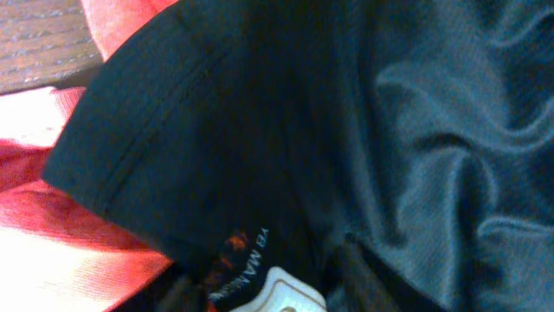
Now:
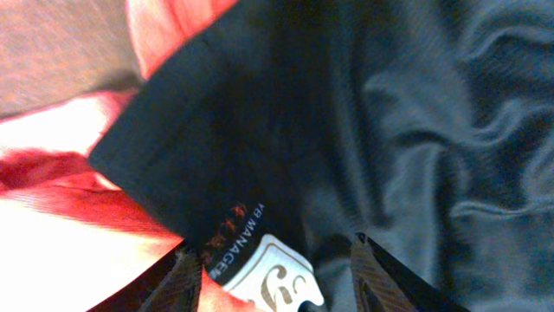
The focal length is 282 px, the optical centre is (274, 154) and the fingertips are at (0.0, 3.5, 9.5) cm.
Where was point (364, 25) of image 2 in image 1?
[378, 4]
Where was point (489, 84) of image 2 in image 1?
[531, 76]
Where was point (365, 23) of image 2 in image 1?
[379, 2]
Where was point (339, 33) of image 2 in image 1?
[347, 11]
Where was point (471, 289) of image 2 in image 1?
out of view
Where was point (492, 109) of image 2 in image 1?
[535, 107]
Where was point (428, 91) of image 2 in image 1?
[454, 85]
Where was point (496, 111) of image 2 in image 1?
[539, 109]
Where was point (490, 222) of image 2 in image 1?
[523, 241]
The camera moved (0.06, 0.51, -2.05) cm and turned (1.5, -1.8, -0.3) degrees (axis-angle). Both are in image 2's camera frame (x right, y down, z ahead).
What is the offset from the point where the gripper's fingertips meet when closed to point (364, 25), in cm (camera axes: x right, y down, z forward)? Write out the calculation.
Match in image 1: (378, 4)
Lens distortion: small
With the camera's turn undone = (378, 4) rotated by (-1.5, 1.8, 0.3) degrees = (387, 12)
Disparity in x = 387 − 364 = 23 px
Pixels from centre = 387 − 274 = 113 px
Depth = (focal length × move right − pixels from centre × move ahead) ÷ disparity = (282 × 0.06 − 113 × (-2.05)) ÷ 23 = (16.92 − (-231.65)) ÷ 23 = 248.57 ÷ 23 = 10.8 cm
Right of the camera = (x − centre x) × depth ÷ focal length = (364 − 274) × 10.8 ÷ 282 = 3.4 cm
Down from the camera = (y − centre y) × depth ÷ focal length = (25 − 154) × 10.8 ÷ 282 = -4.9 cm
From the fingertips = (right, down, depth) − fingertips = (3.4, -4.9, 10.8) − (0.0, 3.5, 9.5) = (3.4, -8.4, 1.3) cm
Is that point where the fingertips would close? no
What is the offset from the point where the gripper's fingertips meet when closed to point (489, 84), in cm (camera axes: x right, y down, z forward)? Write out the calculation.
Match in image 1: (531, 76)
Lens distortion: small
With the camera's turn undone = (531, 76) rotated by (-1.5, 1.8, 0.3) degrees = (546, 83)
Disparity in x = 546 − 489 = 57 px
Pixels from centre = 546 − 274 = 272 px
Depth = (focal length × move right − pixels from centre × move ahead) ÷ disparity = (282 × 0.06 − 272 × (-2.05)) ÷ 57 = (16.92 − (-557.6)) ÷ 57 = 574.52 ÷ 57 = 10.1 cm
Right of the camera = (x − centre x) × depth ÷ focal length = (489 − 274) × 10.1 ÷ 282 = 7.7 cm
Down from the camera = (y − centre y) × depth ÷ focal length = (84 − 154) × 10.1 ÷ 282 = -2.5 cm
From the fingertips = (right, down, depth) − fingertips = (7.7, -2.5, 10.1) − (0.0, 3.5, 9.5) = (7.7, -6.0, 0.6) cm
Is that point where the fingertips would close? no
